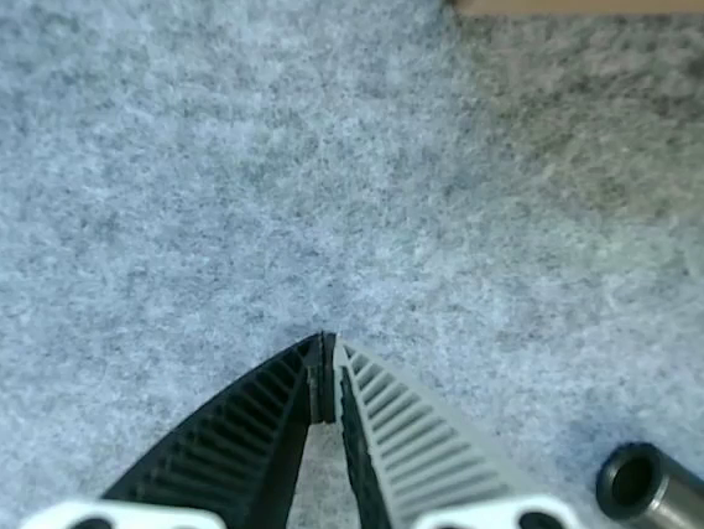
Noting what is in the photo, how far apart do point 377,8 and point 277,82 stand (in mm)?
20

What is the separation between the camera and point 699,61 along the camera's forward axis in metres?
0.094

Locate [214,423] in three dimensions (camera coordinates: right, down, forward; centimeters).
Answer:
(-2.2, 2.5, 9.0)

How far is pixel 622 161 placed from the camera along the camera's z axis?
98mm

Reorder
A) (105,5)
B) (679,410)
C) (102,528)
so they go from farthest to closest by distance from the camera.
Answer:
(679,410), (105,5), (102,528)

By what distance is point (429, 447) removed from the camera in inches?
3.35

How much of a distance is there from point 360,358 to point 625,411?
0.179 ft

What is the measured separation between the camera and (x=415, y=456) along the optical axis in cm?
8.4

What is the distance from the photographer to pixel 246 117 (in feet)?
0.316

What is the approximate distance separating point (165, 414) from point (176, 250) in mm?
35

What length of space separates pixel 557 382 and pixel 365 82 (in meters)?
0.068

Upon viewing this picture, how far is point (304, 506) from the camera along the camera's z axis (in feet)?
0.396

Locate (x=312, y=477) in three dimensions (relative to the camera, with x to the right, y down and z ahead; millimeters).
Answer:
(-8, 45, 119)

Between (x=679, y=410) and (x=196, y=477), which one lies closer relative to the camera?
(x=196, y=477)

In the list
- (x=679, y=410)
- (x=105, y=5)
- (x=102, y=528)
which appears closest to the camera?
(x=102, y=528)

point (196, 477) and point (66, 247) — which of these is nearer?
point (196, 477)

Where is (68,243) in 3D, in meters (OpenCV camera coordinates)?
(-0.052, -0.004, 0.103)

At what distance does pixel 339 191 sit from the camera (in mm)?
100

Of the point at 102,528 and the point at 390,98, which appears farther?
the point at 390,98

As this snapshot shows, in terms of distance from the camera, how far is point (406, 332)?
0.108 m

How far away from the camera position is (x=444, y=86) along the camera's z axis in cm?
9.5

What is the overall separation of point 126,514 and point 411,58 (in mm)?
79

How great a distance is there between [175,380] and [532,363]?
7.0cm
